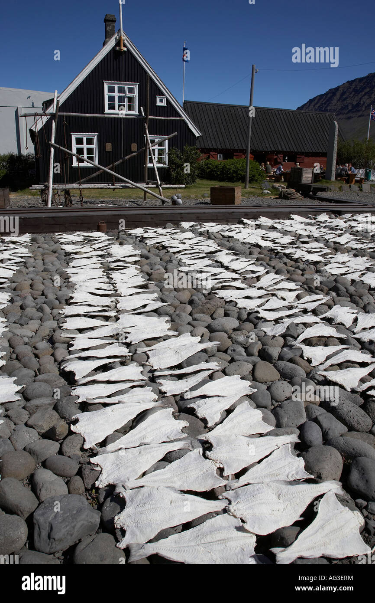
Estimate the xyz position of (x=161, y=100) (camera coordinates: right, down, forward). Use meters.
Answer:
(-1.28, -9.81, 21.11)

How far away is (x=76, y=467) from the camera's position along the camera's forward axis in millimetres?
2008

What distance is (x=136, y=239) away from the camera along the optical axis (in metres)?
7.23

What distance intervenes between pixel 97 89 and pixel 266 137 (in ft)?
47.6

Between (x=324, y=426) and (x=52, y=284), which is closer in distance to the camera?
(x=324, y=426)

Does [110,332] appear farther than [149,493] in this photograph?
Yes

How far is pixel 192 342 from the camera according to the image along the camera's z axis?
327 centimetres

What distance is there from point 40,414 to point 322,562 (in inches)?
61.0

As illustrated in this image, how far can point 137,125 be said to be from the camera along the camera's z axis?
2034cm

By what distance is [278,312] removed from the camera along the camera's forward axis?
3861 millimetres

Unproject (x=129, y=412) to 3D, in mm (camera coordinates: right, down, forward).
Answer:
(-322, 617, 2402)

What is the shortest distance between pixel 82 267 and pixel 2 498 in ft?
12.6

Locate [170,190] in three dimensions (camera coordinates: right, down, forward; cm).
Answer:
(-74, -491, 1905)

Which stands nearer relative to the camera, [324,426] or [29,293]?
[324,426]

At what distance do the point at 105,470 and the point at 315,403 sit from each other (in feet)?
4.25

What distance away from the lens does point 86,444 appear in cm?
215

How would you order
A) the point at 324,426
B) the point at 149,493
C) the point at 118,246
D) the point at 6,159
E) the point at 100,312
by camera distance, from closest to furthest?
the point at 149,493 → the point at 324,426 → the point at 100,312 → the point at 118,246 → the point at 6,159

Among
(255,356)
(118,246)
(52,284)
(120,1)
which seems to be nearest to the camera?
(255,356)

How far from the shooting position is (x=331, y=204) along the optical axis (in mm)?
11828

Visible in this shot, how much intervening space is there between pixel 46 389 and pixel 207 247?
4304mm

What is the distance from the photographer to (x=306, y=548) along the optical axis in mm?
1609

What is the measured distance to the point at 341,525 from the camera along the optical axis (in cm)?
171

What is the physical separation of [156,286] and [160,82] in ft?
62.9
